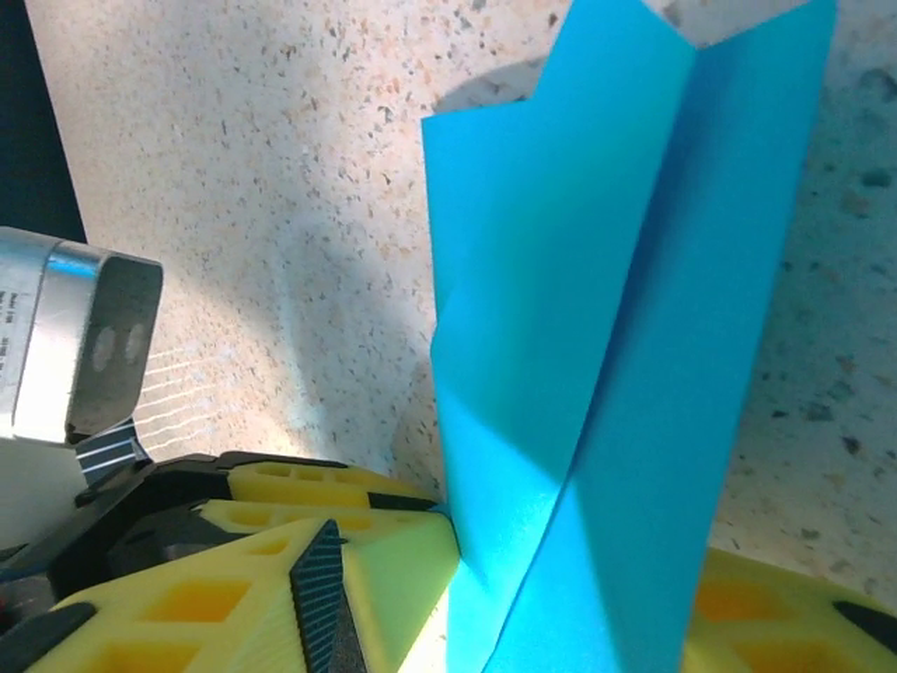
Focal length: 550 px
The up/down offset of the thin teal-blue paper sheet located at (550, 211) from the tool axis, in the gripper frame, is 5.1 centimetres up.
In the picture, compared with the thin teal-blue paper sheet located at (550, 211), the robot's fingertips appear lower.
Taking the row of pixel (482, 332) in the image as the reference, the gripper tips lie below it.
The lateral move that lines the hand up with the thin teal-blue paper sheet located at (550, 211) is 1.5 centimetres to the right.
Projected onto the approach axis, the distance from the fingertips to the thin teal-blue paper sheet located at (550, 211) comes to 2.5 centimetres.
